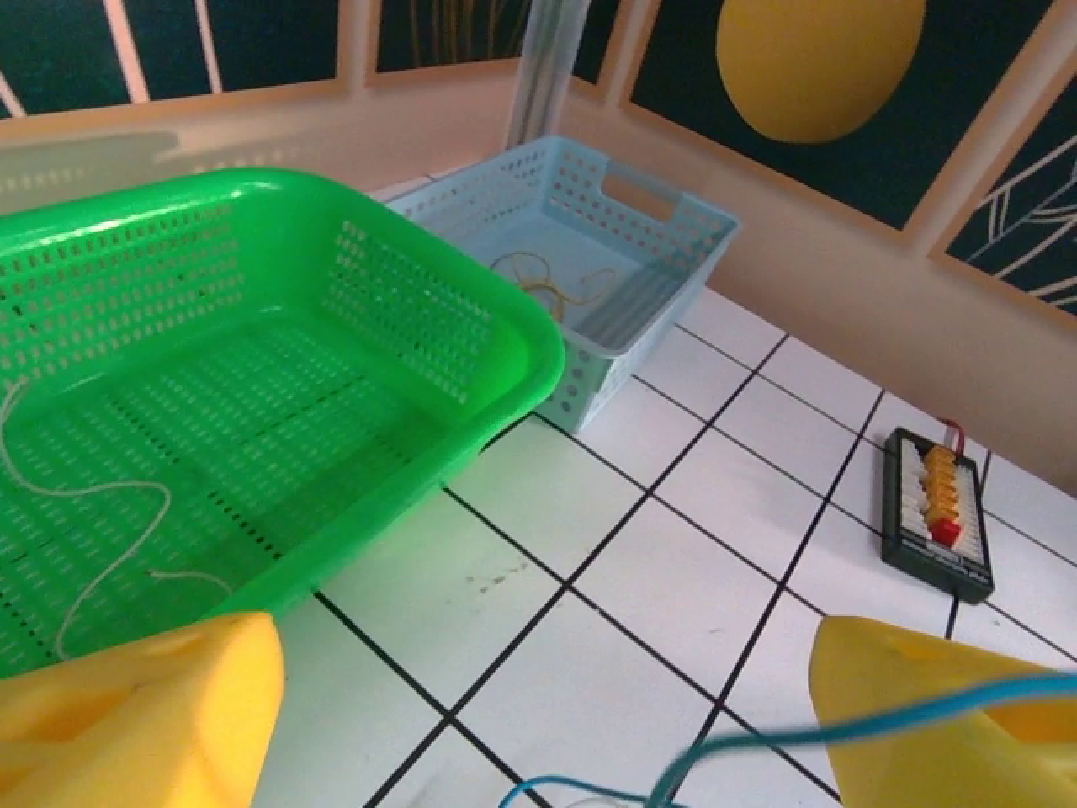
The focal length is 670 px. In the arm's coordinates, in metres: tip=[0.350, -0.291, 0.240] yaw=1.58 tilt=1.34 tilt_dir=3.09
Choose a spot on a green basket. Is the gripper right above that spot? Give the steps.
Green basket: at (248, 340)
Where the gripper would land: below the image
Offset right in the image ≈ -0.152 m
Offset up in the image ≈ 0.322 m
Image right, in the arm's axes = (cos(yaw), sin(yaw)) = (cos(1.58), sin(1.58)) = (-0.009, 1.000)
Image up, in the arm's axes = (-sin(yaw), cos(yaw)) = (-1.000, -0.009)
Move = offset right × image right + offset up × image up = -0.152 × (-0.009, 1.000) + 0.322 × (-1.000, -0.009) = (-0.321, -0.155) m
Target = tip + move = (0.350, -0.291) + (-0.321, -0.155) = (0.029, -0.446) m
Length of the move = √((-0.321)² + (-0.155)²) = 0.356 m
Lined up (within 0.02 m)? 0.356 ≥ 0.02, so no
